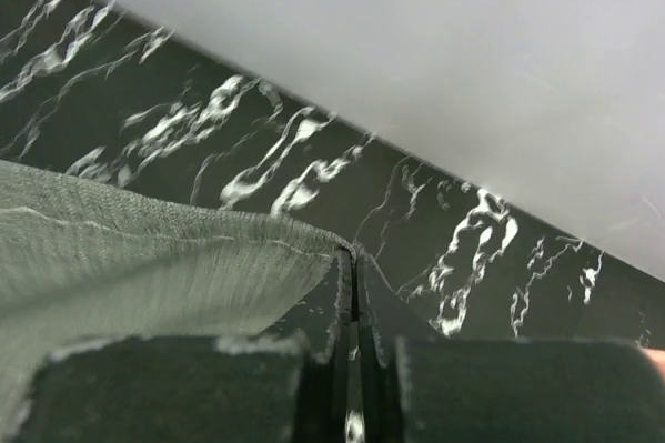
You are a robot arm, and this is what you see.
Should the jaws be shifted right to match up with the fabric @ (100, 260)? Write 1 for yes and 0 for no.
0

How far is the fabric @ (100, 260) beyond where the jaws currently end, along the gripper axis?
7.8 cm ahead.

